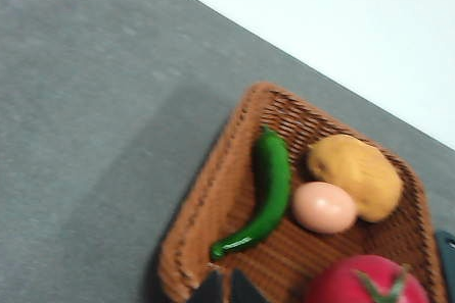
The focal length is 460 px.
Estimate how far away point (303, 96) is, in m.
0.646
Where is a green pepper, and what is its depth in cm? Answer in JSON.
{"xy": [272, 157], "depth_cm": 40.4}
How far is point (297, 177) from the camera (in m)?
0.455
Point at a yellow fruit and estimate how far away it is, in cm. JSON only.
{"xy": [343, 161], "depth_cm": 41.3}
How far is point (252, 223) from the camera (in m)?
0.346
